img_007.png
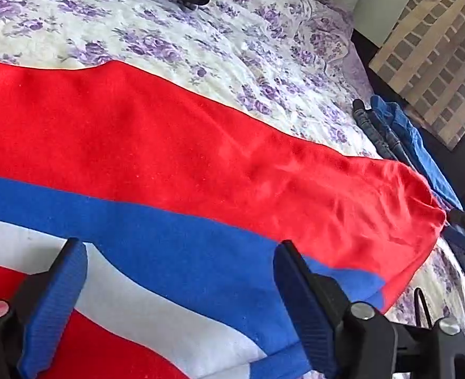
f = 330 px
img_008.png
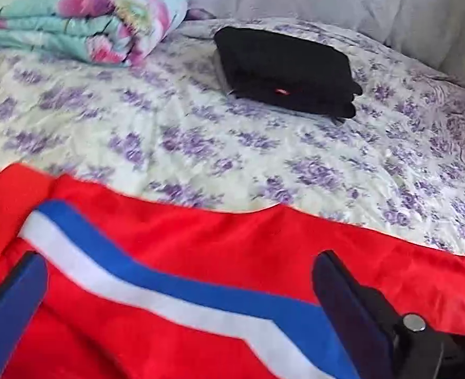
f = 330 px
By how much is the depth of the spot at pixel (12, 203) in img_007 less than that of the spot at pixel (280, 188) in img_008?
0.246 metres.
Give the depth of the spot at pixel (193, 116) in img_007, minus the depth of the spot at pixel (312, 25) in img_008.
-0.571 metres.
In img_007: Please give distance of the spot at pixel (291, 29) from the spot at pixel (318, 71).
Approx. 0.132 metres.
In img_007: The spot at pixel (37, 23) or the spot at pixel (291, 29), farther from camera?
The spot at pixel (291, 29).
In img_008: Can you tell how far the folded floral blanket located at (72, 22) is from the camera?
Approx. 0.428 metres.
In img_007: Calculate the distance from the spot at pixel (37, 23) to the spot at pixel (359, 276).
Approx. 0.305 metres.
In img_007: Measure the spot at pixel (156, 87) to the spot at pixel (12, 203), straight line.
Approx. 0.123 metres.
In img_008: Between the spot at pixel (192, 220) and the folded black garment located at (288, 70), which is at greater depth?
The folded black garment located at (288, 70).
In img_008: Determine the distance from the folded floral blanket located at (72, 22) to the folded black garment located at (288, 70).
Approx. 0.369 metres.
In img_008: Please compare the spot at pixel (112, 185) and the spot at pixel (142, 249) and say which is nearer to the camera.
The spot at pixel (142, 249).
